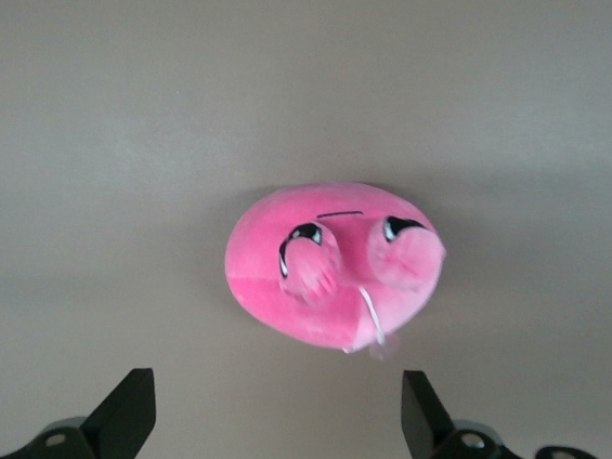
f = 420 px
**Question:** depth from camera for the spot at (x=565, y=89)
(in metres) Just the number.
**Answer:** 0.427

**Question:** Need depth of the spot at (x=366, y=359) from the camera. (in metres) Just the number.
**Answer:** 0.465

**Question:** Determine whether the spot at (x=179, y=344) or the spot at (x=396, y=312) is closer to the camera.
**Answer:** spot at (x=396, y=312)

